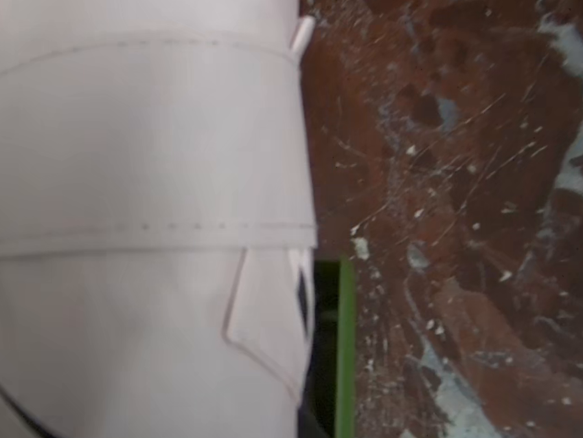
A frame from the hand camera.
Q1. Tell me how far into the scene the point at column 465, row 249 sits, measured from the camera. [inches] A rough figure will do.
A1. 9 inches from the camera.

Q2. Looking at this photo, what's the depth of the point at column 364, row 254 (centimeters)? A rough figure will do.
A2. I'd say 24 centimeters.

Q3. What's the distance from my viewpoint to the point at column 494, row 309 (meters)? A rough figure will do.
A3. 0.23 meters, roughly.

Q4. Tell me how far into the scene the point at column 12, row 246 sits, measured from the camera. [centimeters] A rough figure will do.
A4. The camera is 6 centimeters from the point at column 12, row 246.

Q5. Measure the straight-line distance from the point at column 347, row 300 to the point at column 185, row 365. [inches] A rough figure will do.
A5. Roughly 4 inches.

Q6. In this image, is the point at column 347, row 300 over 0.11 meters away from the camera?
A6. Yes

